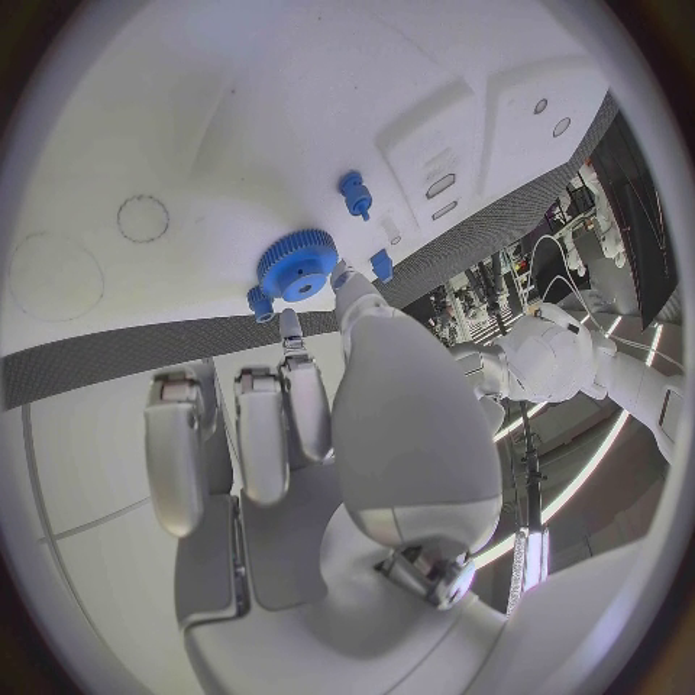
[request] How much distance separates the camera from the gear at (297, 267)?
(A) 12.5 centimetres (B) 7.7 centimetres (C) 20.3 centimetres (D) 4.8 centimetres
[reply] A
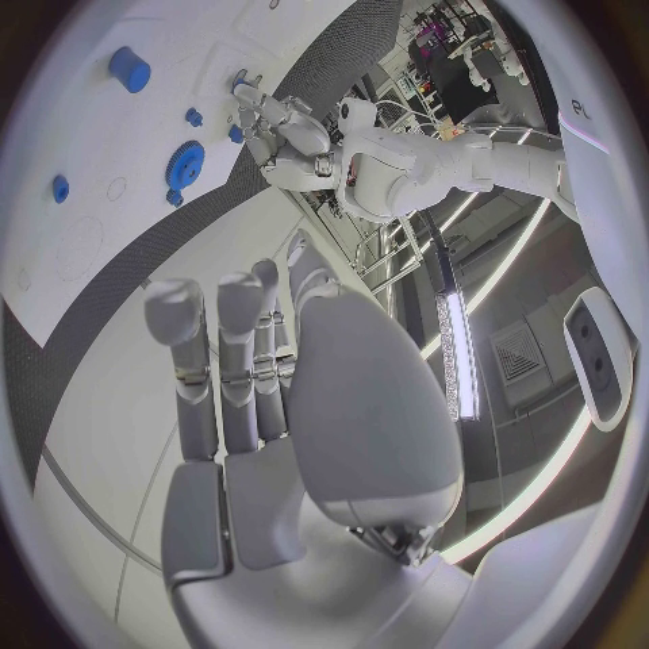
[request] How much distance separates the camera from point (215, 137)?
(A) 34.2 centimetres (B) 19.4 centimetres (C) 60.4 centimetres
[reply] B
